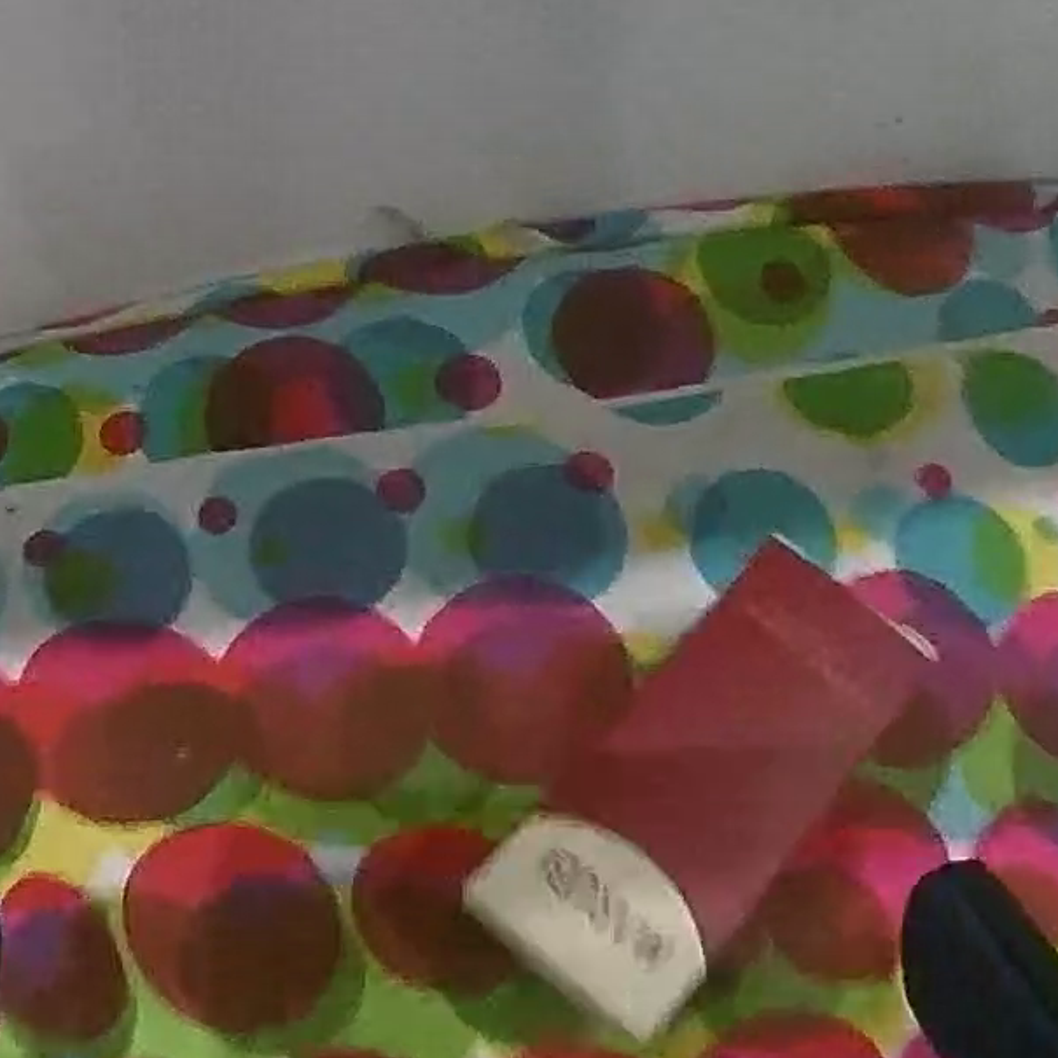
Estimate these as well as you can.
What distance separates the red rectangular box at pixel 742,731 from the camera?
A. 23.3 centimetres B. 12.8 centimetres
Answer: B
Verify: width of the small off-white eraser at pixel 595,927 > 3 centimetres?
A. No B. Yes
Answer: A
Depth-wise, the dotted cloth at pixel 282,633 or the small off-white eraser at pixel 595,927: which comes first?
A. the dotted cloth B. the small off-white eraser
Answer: B
